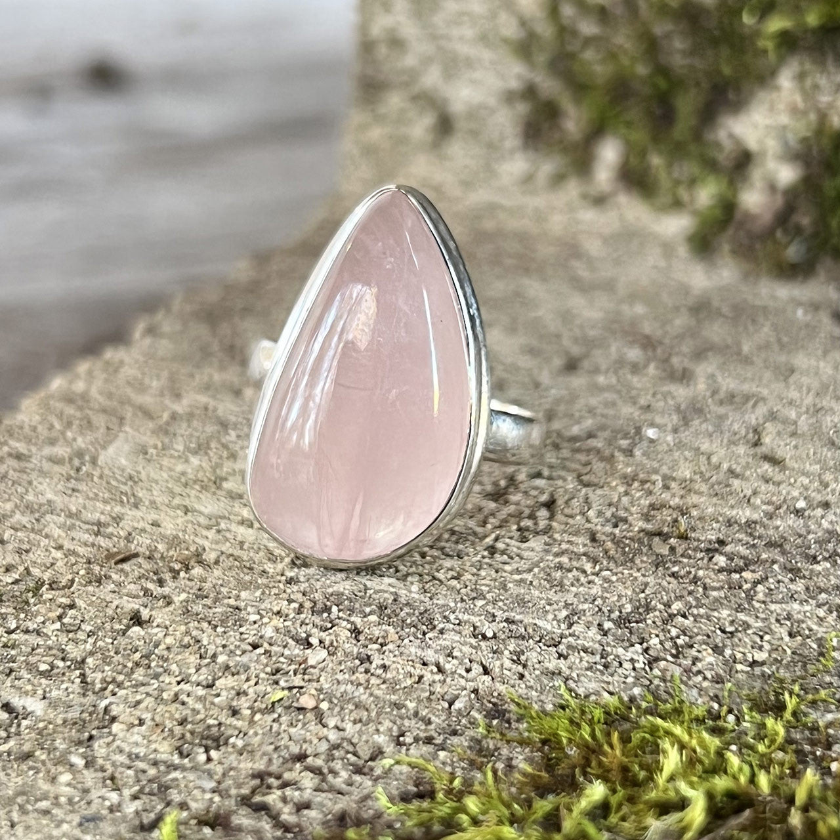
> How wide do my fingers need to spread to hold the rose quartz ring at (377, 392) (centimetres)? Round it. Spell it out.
Two centimetres
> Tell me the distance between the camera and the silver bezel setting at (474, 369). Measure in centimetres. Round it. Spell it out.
Nine centimetres
